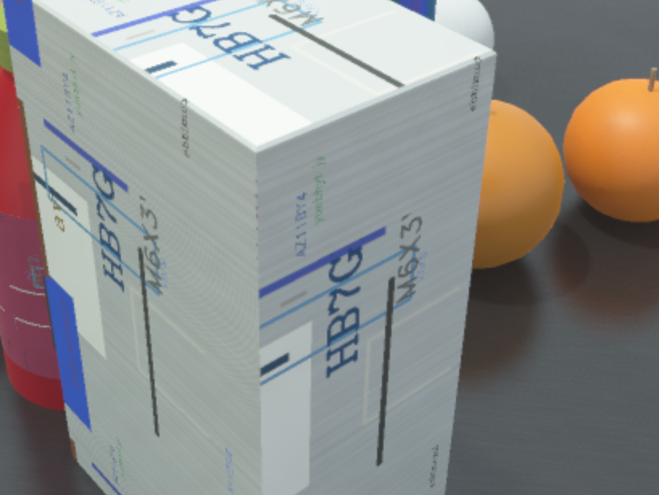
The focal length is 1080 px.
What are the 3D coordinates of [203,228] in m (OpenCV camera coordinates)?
(-0.027, -0.004, 0.231)

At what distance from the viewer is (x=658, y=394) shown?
0.39m

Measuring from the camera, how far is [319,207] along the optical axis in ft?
0.73

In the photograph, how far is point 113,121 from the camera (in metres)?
0.24

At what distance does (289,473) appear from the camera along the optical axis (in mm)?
263

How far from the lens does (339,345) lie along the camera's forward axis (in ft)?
0.82

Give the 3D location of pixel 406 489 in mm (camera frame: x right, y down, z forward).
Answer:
(22, 67, 308)

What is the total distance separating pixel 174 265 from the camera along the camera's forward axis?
249 millimetres

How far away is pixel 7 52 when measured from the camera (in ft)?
1.04

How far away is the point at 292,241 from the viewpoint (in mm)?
222

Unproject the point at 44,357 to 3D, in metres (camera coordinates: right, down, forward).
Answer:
(-0.095, 0.036, 0.367)

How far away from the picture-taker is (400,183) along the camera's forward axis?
0.24m
